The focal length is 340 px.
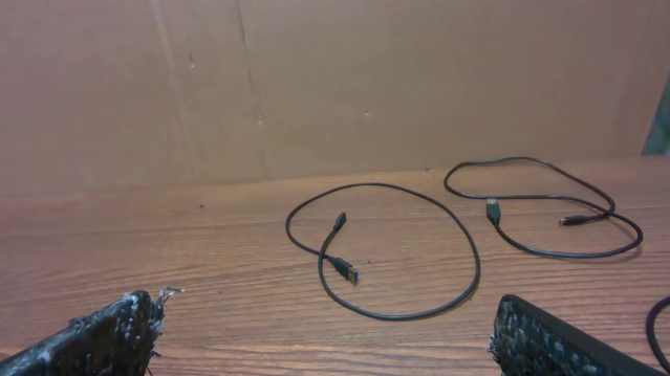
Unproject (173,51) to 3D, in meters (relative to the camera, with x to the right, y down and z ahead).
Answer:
(-0.273, -0.231, 0.567)

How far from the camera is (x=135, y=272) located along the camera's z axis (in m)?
0.424

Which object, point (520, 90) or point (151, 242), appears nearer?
point (151, 242)

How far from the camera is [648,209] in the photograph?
443 millimetres

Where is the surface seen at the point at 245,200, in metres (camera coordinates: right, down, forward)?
(-0.152, 0.021, 0.579)

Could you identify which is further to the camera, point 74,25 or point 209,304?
point 74,25

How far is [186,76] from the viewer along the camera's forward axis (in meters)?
0.584

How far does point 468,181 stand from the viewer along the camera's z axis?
1.855 ft

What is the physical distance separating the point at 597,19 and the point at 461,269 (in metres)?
0.449

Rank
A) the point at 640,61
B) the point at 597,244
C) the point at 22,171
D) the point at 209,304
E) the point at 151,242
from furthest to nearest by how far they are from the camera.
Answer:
1. the point at 22,171
2. the point at 640,61
3. the point at 151,242
4. the point at 597,244
5. the point at 209,304

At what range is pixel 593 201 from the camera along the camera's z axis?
0.473 m

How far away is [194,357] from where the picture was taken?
0.304m

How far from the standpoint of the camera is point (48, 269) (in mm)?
449

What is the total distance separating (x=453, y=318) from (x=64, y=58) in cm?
72.9

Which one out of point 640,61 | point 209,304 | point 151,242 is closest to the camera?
point 209,304

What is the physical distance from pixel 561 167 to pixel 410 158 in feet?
0.835

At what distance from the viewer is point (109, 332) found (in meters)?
0.071

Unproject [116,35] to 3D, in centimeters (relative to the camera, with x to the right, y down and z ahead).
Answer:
(-36.7, -25.8, 56.1)

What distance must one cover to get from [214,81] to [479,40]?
0.442 metres

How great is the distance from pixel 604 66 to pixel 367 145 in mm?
394

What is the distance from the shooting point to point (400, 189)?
56.4cm

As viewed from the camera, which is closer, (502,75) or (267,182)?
(502,75)

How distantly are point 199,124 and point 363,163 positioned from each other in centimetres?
30.9
